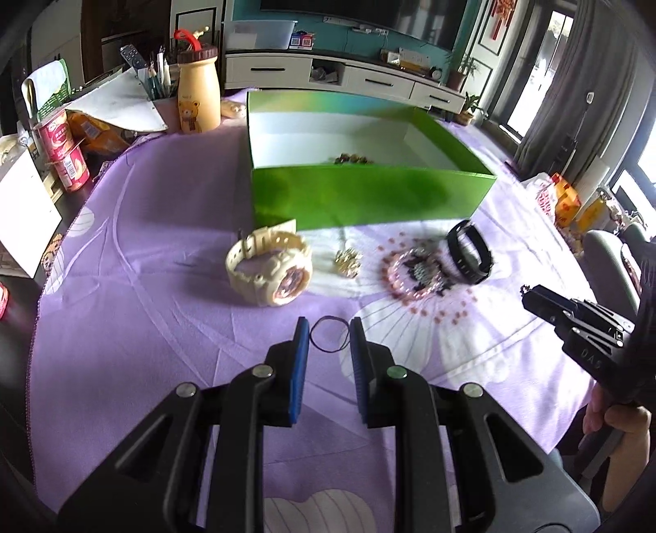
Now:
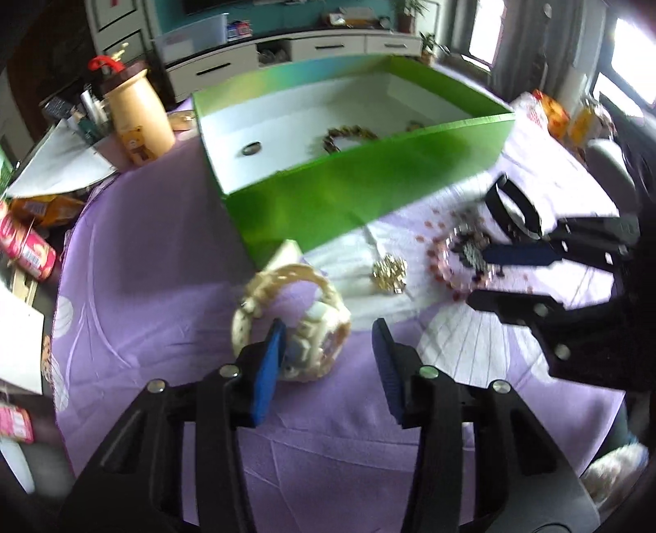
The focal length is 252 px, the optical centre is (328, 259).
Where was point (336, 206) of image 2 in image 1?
[323, 202]
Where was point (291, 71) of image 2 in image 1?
[333, 99]
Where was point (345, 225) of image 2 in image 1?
[327, 223]
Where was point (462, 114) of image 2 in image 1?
[455, 169]
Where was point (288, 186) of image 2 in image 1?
[295, 176]
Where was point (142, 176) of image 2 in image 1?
[186, 141]
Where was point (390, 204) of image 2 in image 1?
[367, 219]
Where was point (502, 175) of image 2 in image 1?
[467, 221]
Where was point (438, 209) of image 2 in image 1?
[404, 233]
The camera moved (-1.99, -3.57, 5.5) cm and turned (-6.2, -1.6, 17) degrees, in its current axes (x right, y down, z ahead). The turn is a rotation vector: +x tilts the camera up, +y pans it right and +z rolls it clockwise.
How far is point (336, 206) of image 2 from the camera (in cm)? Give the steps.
Same point in image 1: (323, 202)
Lens distortion: small
Without the rotation = (323, 202) rotated by (6.2, 1.6, -17) degrees = (309, 176)
Shift in y = 176 - 206 = -30 px
Pixels from centre = 176 - 259 = -83 px
Depth = (focal length * move down - pixels from centre * move ahead) / shift = (252 * (-3.57) - (-83) * 5.5) / (-30) = (-899.64 - (-456.5)) / (-30) = -443.14 / (-30) = 14.8 cm
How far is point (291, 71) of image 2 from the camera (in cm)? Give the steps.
Same point in image 1: (333, 99)
Lens distortion: too large to triangulate
Estimated depth ≈ 23.1 cm
